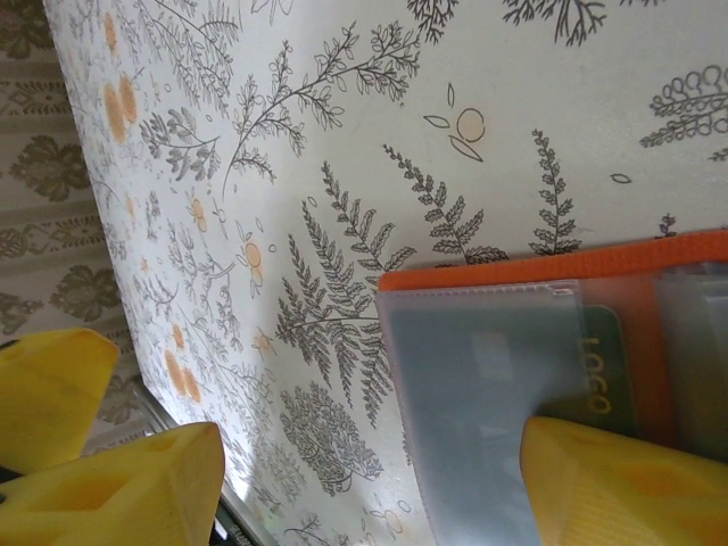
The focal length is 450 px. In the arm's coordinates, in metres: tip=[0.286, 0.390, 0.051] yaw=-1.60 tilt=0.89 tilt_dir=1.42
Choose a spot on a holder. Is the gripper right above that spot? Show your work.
Holder: pixel (489, 364)
Spot straight below the gripper: (448, 397)
Gap right in the picture ≈ 0.010 m
Gap up in the picture ≈ 0.012 m
Picture right, in the arm's axes = (cos(yaw), sin(yaw)) = (cos(-1.60), sin(-1.60)) = (-0.029, -1.000)
Picture up, in the arm's axes = (-sin(yaw), cos(yaw)) = (1.000, -0.029)
Move = gap right × picture right + gap up × picture up = 0.010 × (-0.029, -1.000) + 0.012 × (1.000, -0.029) = (0.012, -0.010) m
Target = tip + move = (0.286, 0.390) + (0.012, -0.010) = (0.298, 0.380) m
Distance to move = √(0.012² + (-0.010)²) = 0.016 m
Lined up (within 0.02 m)? 0.016 < 0.02, so yes
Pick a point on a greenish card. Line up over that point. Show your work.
Greenish card: pixel (600, 377)
Spot straight below the gripper: (448, 397)
Gap right in the picture ≈ 0.031 m
Gap up in the picture ≈ 0.018 m
Picture right, in the arm's axes = (cos(yaw), sin(yaw)) = (cos(-1.60), sin(-1.60)) = (-0.029, -1.000)
Picture up, in the arm's axes = (-sin(yaw), cos(yaw)) = (1.000, -0.029)
Move = gap right × picture right + gap up × picture up = 0.031 × (-0.029, -1.000) + 0.018 × (1.000, -0.029) = (0.017, -0.032) m
Target = tip + move = (0.286, 0.390) + (0.017, -0.032) = (0.303, 0.358) m
Distance to move = √(0.017² + (-0.032)²) = 0.036 m
Lined up before moving (within 0.02 m)? 0.036 ≥ 0.02, so no
